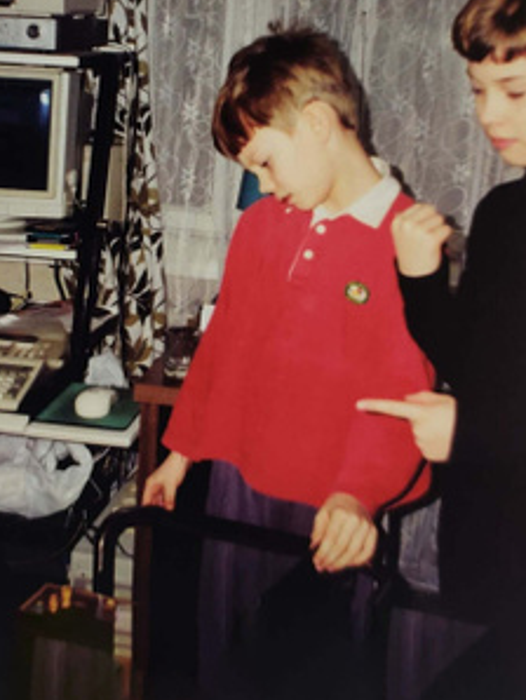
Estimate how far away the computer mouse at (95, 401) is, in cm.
194.0
